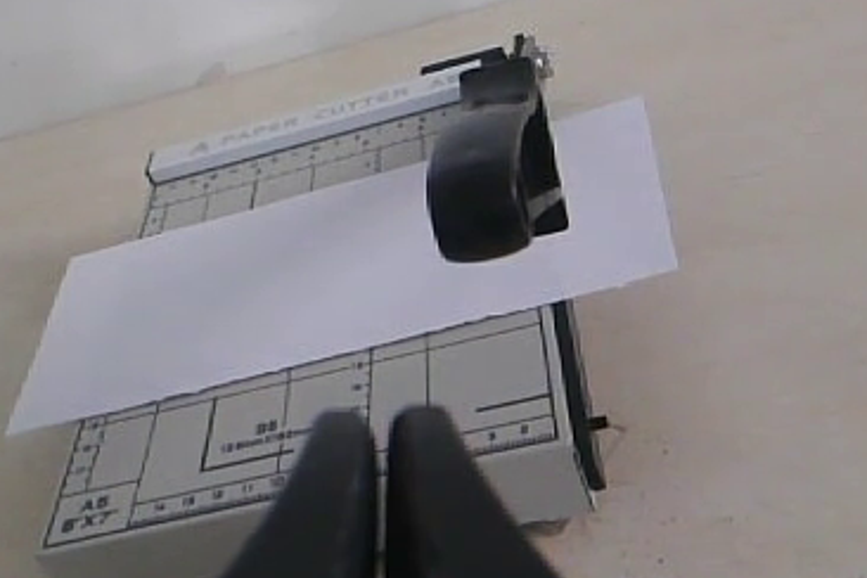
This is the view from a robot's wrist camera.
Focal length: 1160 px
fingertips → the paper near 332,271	0.325 meters
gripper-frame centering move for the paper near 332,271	left by 0.016 meters and down by 0.116 meters
